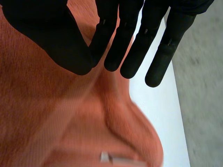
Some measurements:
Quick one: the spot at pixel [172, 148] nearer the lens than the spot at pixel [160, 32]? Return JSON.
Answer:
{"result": true}
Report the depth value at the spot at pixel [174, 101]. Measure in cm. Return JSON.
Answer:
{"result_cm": 42.4}
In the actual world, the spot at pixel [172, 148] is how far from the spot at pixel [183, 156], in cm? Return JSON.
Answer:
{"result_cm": 9.4}
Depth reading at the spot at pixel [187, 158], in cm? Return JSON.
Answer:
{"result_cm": 42.0}
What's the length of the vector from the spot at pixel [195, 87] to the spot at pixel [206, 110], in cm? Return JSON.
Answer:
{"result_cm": 7.8}
